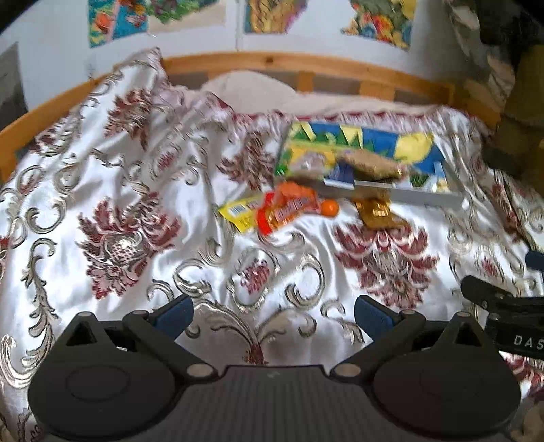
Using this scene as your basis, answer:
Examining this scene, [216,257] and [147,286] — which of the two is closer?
[147,286]

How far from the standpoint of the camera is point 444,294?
0.895 ft

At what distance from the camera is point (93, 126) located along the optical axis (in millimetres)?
340

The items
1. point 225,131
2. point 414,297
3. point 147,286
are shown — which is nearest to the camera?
point 147,286

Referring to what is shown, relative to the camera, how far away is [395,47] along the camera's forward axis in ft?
1.859

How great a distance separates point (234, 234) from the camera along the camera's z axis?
1.048ft

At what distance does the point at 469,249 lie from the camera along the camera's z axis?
0.319m

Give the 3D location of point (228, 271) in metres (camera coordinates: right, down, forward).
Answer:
(-0.051, 0.040, 0.279)

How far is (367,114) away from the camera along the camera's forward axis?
1.895ft

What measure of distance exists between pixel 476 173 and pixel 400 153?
19.8cm

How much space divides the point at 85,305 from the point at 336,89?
2.539 feet

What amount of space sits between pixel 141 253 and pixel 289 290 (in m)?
0.187

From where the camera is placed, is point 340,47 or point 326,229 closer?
point 326,229

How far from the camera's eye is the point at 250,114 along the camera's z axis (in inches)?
23.28

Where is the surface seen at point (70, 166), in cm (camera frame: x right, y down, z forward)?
(-31.5, -10.7, 28.3)

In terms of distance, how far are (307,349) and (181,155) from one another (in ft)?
1.192

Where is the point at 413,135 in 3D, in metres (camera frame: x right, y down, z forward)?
(0.344, -0.248, 0.521)

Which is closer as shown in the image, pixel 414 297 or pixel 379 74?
pixel 414 297

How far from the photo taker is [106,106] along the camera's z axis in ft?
1.220

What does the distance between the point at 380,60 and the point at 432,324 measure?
2.767 feet

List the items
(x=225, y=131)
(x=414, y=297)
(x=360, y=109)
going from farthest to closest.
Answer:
(x=360, y=109)
(x=225, y=131)
(x=414, y=297)

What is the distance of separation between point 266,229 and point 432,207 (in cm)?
29.0

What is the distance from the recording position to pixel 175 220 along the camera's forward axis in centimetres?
30.9
